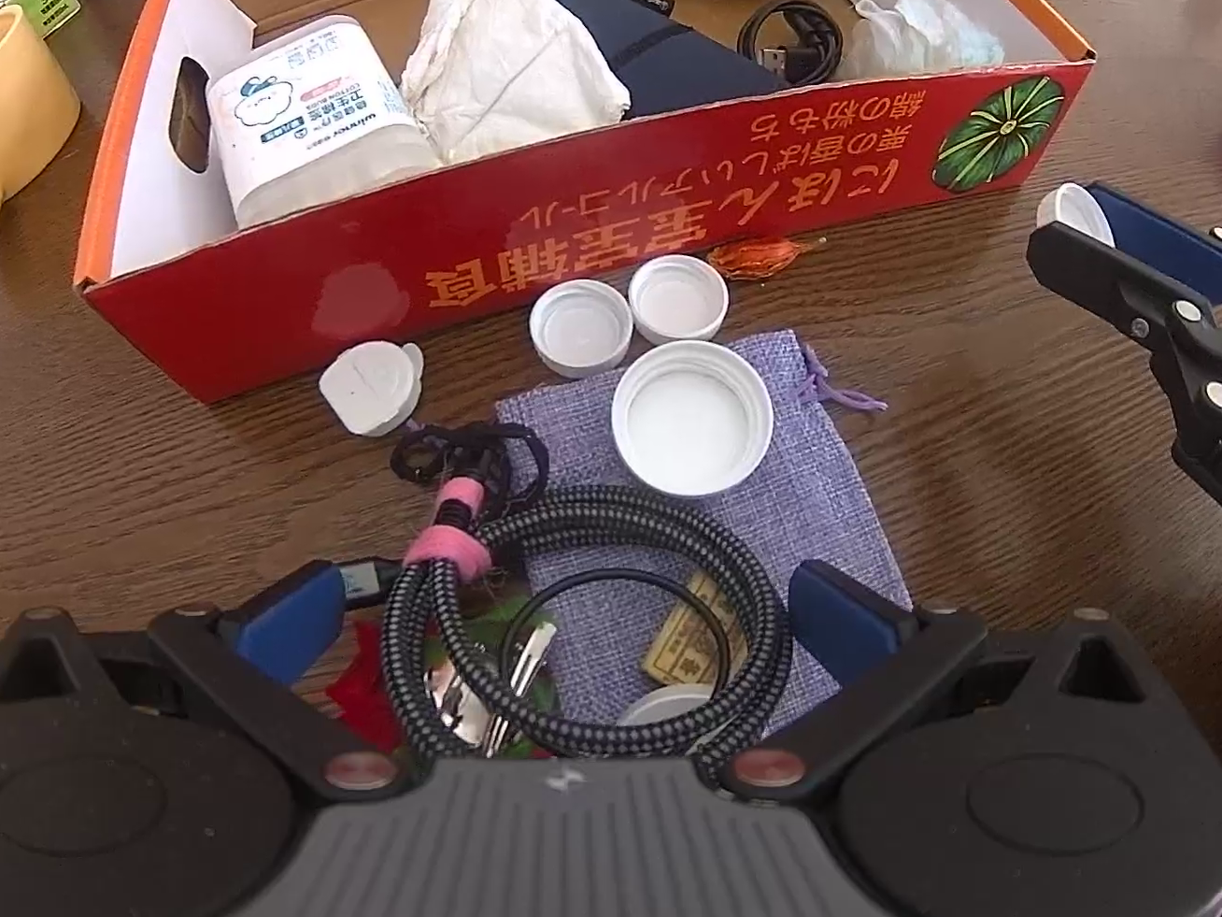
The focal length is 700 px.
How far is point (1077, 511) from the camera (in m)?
0.18
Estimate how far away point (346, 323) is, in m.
0.19
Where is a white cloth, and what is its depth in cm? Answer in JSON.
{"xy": [507, 52], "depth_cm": 22.8}
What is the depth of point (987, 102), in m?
0.18
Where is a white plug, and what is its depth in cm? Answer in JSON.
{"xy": [372, 389], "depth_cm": 19.7}
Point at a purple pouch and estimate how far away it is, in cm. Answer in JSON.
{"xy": [816, 510], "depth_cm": 17.9}
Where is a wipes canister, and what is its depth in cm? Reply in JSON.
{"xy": [311, 118], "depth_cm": 19.7}
